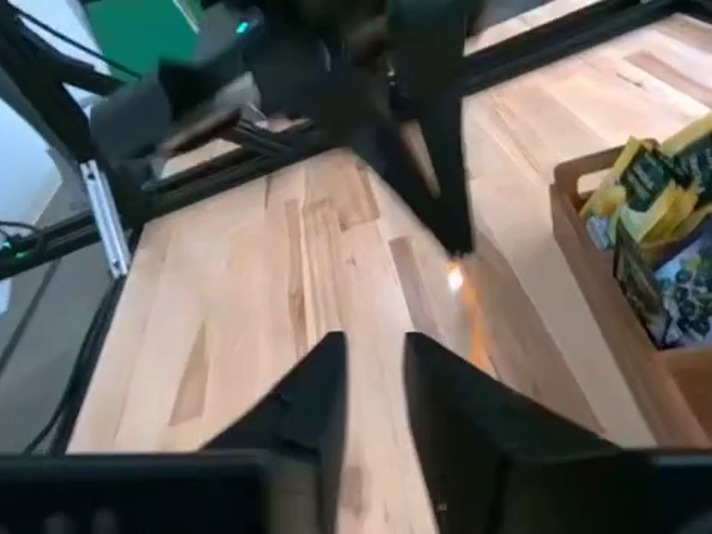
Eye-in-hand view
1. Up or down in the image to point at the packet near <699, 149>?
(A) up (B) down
(A) up
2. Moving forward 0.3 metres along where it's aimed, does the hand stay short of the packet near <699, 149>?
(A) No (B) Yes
(A) No
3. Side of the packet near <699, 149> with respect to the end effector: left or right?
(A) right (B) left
(A) right
